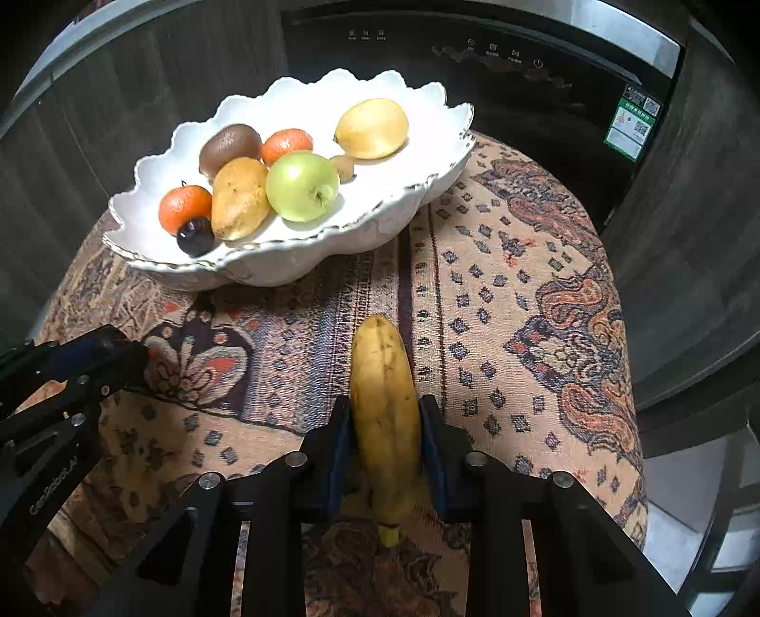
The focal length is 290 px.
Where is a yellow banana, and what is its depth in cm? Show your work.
Pixel: (384, 397)
Opposite edges: (356, 435), (419, 423)
Span in pixels = sqrt((419 - 356)**2 + (435 - 423)**2) = 64 px
Actual span ~ 2.4 cm
Depth = focal length * actual span / span in pixels = 290 * 2.4 / 64 = 10.9 cm
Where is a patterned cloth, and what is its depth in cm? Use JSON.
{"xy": [497, 290], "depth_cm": 16.6}
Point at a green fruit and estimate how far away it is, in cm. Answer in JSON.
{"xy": [302, 181], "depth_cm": 15.6}
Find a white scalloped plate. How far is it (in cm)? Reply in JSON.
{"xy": [381, 210], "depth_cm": 10.9}
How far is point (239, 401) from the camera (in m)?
0.138
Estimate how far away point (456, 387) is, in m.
0.138
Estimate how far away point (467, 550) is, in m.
0.099
